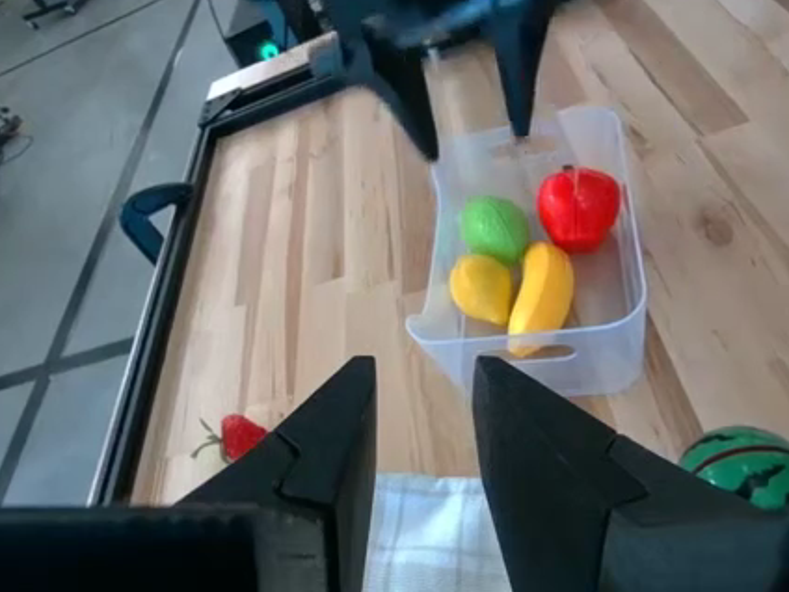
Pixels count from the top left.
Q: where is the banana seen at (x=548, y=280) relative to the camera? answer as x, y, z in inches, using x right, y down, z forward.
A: (4.4, -0.1, 15.8)
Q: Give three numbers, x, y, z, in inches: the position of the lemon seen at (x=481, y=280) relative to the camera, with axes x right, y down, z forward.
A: (2.8, -0.1, 16.7)
